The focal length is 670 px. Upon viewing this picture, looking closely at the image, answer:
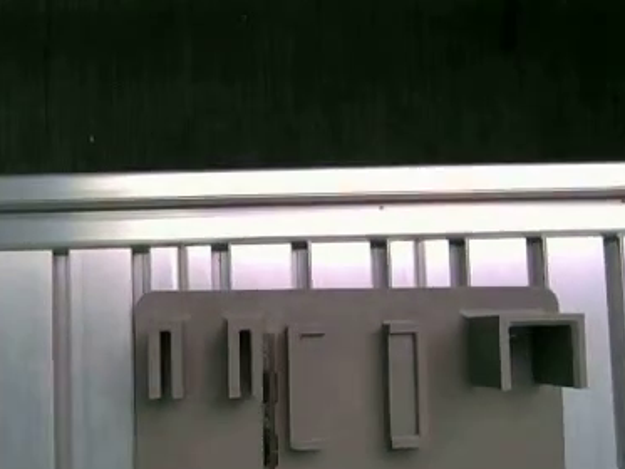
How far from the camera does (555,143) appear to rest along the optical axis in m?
1.244

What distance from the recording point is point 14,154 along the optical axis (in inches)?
43.27

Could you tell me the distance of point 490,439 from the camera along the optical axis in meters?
0.326

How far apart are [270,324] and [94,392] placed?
0.092m

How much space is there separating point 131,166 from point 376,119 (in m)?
0.431

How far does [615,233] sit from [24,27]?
3.530 ft

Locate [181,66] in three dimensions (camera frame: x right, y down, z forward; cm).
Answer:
(-22.8, -29.2, 116.0)

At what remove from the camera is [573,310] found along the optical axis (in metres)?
0.348

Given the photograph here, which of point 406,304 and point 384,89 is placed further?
point 384,89

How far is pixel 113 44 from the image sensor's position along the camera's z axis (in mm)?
1148

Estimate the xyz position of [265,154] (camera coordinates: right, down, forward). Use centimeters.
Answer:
(-8.3, -13.5, 115.7)

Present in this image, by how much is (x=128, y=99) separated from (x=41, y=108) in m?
0.151

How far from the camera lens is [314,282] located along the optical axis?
0.331m

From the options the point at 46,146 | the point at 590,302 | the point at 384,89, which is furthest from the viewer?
the point at 384,89

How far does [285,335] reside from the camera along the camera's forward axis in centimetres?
31.3

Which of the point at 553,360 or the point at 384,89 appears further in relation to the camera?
the point at 384,89

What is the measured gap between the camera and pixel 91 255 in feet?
1.043

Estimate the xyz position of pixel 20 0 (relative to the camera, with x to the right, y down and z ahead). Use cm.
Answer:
(-51.0, -41.0, 113.8)

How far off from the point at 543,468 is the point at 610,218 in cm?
13.0

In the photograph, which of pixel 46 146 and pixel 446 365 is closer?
pixel 446 365

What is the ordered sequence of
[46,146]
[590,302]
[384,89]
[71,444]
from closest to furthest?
[71,444] < [590,302] < [46,146] < [384,89]

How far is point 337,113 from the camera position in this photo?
46.76 inches

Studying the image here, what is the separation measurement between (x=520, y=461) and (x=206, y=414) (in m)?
0.153
